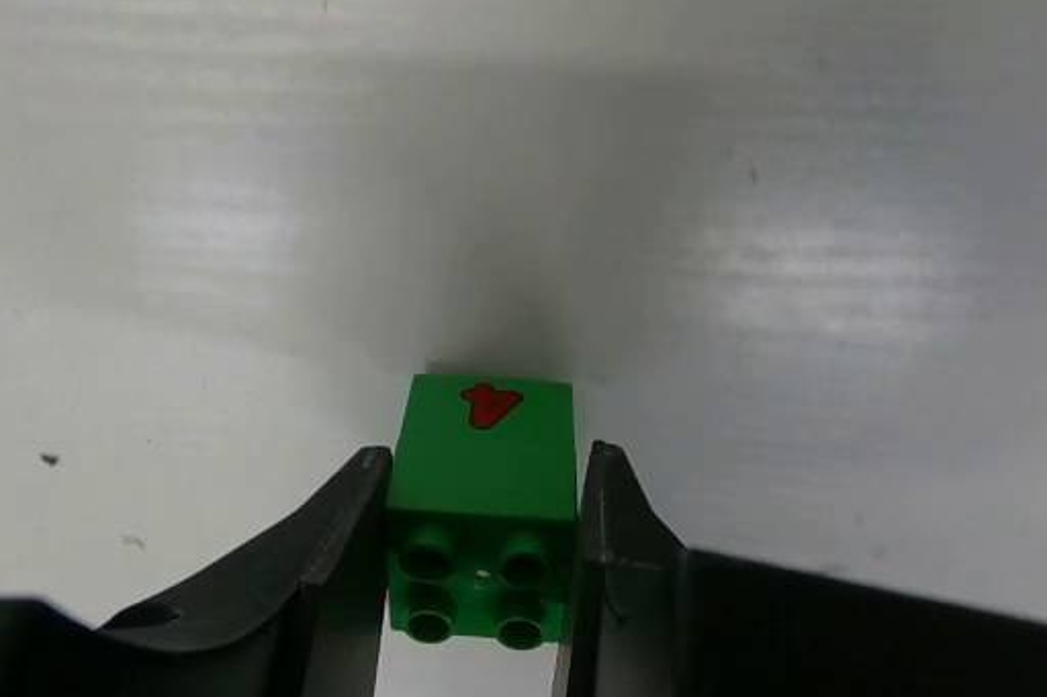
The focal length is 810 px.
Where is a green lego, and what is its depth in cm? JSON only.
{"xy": [481, 491], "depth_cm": 13.4}
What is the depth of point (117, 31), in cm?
13.0
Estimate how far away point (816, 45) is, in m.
0.13
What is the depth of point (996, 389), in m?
0.16
